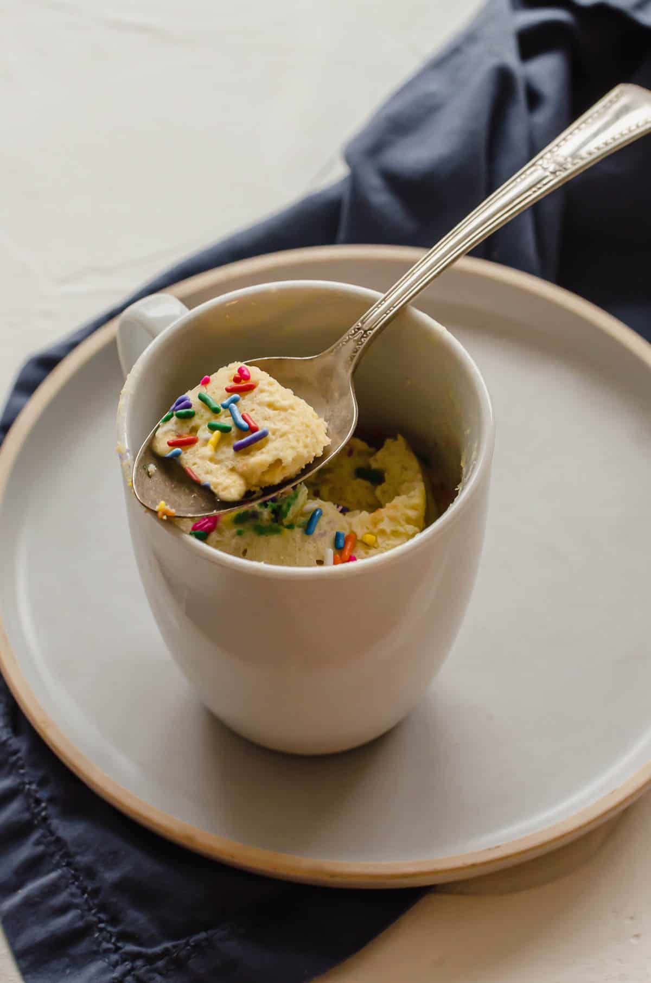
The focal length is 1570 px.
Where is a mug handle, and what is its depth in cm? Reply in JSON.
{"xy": [145, 325], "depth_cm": 39.9}
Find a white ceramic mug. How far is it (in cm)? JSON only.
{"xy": [311, 614], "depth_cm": 34.4}
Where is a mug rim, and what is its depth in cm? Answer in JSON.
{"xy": [390, 554], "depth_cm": 33.9}
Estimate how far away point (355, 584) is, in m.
0.339
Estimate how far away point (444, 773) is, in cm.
39.5
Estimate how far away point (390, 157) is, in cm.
53.2
